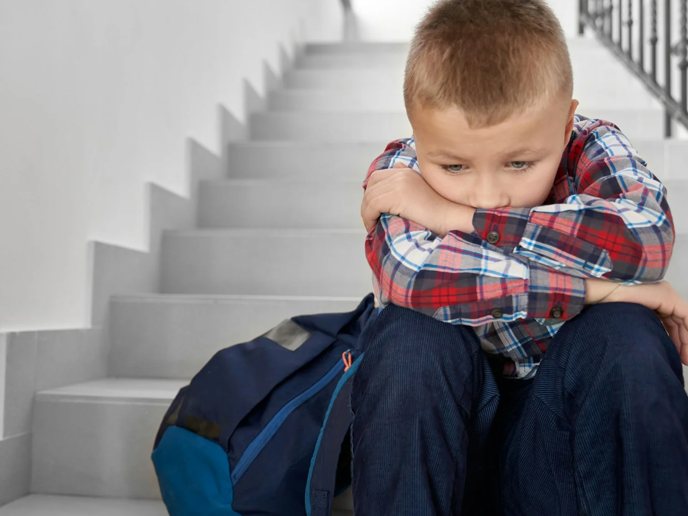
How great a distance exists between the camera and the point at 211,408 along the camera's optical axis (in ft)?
3.24

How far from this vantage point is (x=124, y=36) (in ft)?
5.32

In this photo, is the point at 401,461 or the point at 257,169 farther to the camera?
the point at 257,169

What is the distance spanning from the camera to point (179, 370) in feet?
4.79

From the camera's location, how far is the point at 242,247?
1.71 meters

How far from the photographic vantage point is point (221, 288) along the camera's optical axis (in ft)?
5.66

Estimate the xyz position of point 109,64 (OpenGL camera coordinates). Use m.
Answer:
(-0.48, 0.40, -1.55)

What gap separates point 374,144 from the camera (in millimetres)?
2196

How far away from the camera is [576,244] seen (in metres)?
0.75

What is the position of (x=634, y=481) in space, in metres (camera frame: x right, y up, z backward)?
(0.25, -0.19, -0.66)

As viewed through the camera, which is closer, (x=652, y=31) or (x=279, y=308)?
(x=279, y=308)

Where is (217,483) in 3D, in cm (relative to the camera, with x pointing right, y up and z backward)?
(-16, -28, -95)

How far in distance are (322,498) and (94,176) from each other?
876 millimetres

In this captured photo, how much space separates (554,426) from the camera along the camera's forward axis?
2.50ft

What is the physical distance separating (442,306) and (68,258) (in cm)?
85

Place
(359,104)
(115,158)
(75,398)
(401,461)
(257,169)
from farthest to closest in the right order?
(359,104), (257,169), (115,158), (75,398), (401,461)

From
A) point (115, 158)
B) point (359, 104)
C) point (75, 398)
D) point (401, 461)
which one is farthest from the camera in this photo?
point (359, 104)

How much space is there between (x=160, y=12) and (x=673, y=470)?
160 centimetres

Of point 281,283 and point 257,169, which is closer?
point 281,283

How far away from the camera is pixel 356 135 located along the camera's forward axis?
248 cm

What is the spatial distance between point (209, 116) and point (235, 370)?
1.34m

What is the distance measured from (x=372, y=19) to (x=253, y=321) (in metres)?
4.19

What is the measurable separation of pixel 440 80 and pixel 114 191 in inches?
39.3
